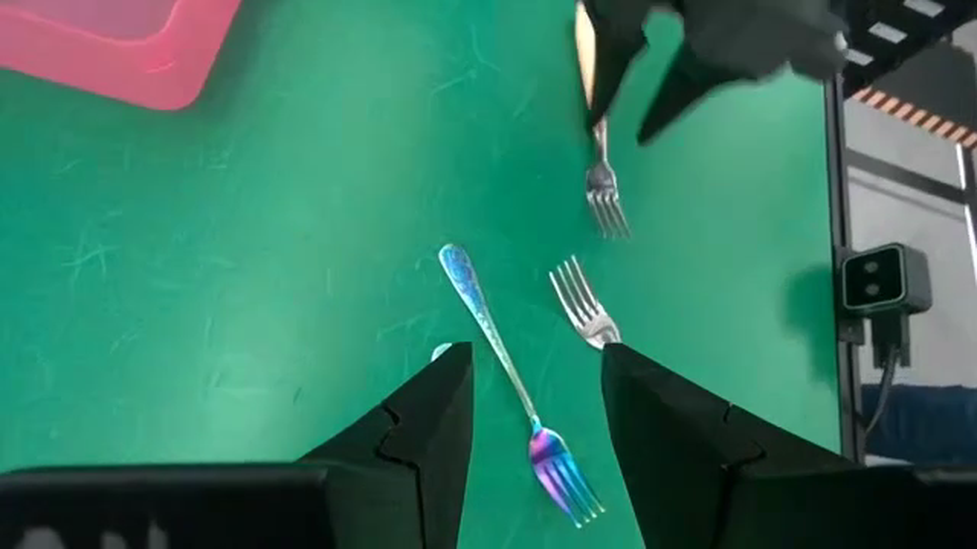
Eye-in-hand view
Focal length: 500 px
1. Along the gripper's pointing direction, how far is the fingertip plane from the shiny iridescent blue fork @ <554, 465>? Reply in plain English.
5.3 inches in the pointing direction.
2. offset fingertips→the pink bin @ <124, 48>, gripper frame, all three axes
Reply in plain English.
7.4 inches to the left, 3.1 inches up and 6.3 inches forward in the hand's frame.
3. If we only count the gripper's forward direction, how far is the handle @ <455, 261> from the fingertips? Reply in plain English.
About 7.8 inches.
